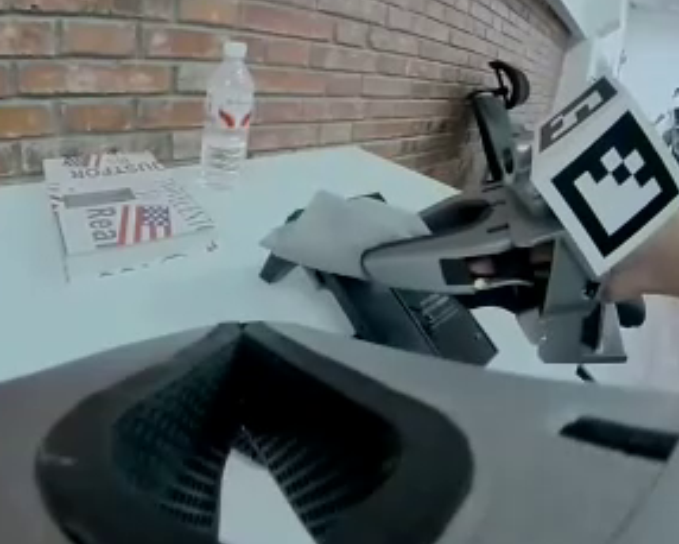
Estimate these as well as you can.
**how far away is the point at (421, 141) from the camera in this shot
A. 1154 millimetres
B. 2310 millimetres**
A.

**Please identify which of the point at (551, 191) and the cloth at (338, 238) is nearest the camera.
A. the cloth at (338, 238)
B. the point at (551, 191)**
B.

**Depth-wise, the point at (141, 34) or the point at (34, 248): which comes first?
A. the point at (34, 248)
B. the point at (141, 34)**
A.

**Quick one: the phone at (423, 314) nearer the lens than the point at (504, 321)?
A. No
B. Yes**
B.

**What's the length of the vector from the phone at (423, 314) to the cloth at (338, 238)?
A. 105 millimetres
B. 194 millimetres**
A.

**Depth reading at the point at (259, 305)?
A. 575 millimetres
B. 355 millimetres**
B.

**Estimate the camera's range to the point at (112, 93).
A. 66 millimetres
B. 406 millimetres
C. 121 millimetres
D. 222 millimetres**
B.

